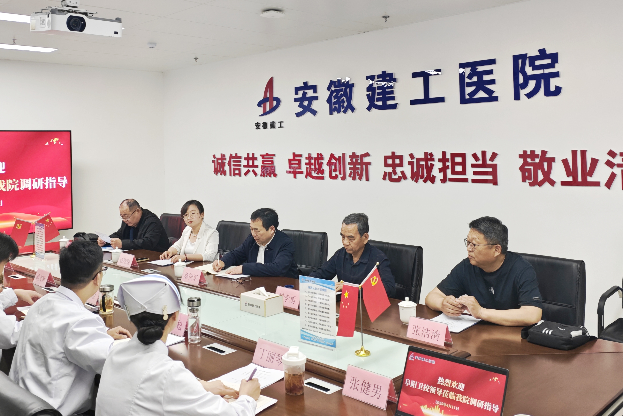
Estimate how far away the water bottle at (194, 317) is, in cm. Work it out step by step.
Endpoints: (194, 296), (194, 344)
Actual size ≈ 23.8 cm
Size in the image = 344 - 296 = 48 px
Focal length ≈ 580 px
Distance from the camera = focal length * actual size / size in the image = 580 * 23.8 / 48 = 287.6 cm
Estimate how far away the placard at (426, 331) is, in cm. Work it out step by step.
Endpoints: (406, 331), (452, 341)
Actual size ≈ 22.0 cm
Size in the image = sqrt((452 - 406)^2 + (341 - 331)^2) = 47 px
Distance from the camera = focal length * actual size / size in the image = 580 * 22.0 / 47 = 271.5 cm
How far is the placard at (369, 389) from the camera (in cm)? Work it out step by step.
Endpoints: (345, 379), (396, 397)
Actual size ≈ 20.6 cm
Size in the image = sqrt((396 - 345)^2 + (397 - 379)^2) = 54 px
Distance from the camera = focal length * actual size / size in the image = 580 * 20.6 / 54 = 221.3 cm
